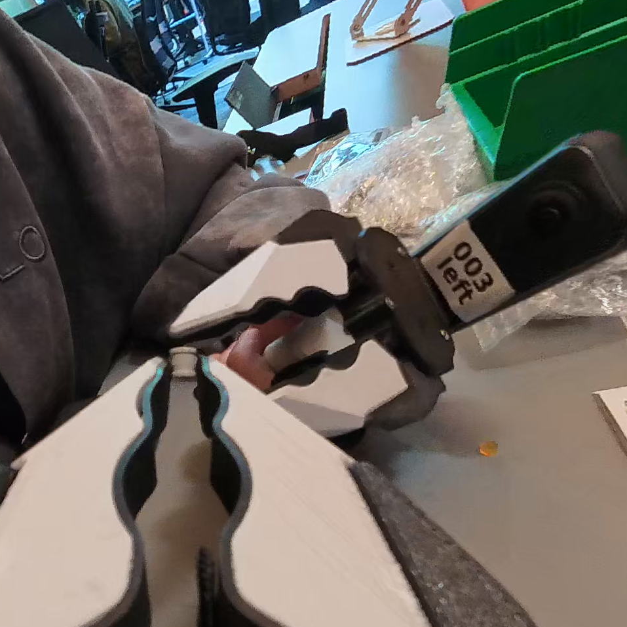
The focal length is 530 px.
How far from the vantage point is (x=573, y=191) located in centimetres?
23.0

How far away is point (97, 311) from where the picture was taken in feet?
1.382

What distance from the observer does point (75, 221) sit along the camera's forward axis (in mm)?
391

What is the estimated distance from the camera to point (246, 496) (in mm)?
84

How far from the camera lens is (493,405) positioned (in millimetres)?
307

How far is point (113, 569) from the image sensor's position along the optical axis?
0.065 m

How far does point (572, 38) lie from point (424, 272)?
1.279ft

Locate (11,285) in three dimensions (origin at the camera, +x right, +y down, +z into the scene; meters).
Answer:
(-0.192, -0.019, 0.312)

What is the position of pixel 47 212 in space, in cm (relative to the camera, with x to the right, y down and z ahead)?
(-19.5, -7.4, 37.3)

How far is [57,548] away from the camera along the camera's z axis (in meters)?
0.067

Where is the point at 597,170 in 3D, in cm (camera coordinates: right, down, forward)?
(9.2, -4.5, 22.3)

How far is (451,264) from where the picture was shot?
271 millimetres

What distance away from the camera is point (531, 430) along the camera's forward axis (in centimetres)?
28.8
